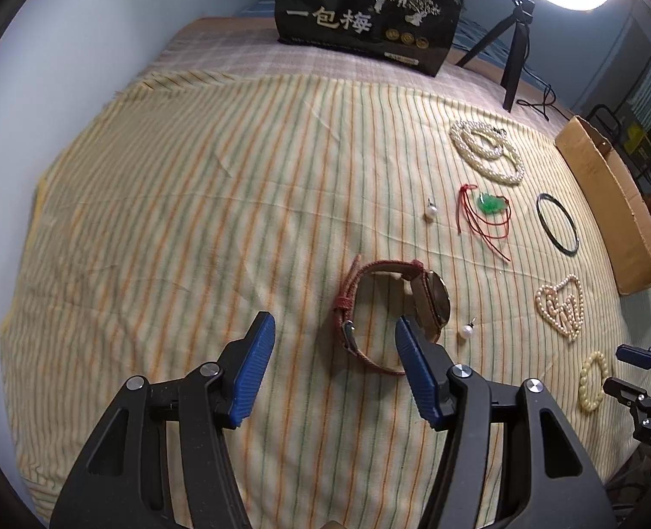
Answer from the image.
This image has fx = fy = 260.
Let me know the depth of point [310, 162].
~0.175 meters
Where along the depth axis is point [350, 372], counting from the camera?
~0.128 meters
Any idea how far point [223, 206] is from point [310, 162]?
~0.067 meters
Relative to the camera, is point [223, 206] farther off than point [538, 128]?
no
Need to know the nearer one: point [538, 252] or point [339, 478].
point [339, 478]
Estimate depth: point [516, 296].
~0.153 meters
